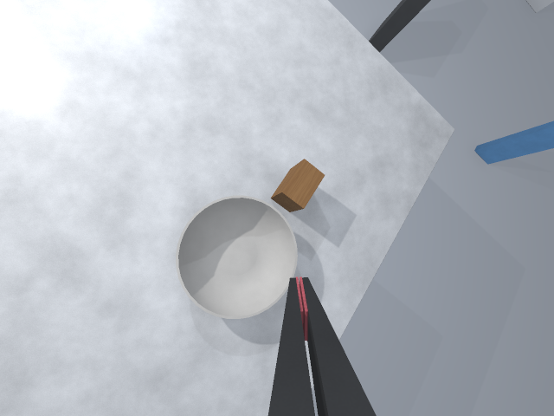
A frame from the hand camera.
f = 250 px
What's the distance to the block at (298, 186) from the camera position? approximately 13.4 inches
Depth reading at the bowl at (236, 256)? approximately 14.2 inches
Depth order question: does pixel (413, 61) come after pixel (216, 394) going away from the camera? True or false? true
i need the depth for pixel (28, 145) approximately 12.1 inches
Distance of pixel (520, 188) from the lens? approximately 71.0 inches
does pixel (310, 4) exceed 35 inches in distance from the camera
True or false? false
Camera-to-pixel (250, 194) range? approximately 15.0 inches
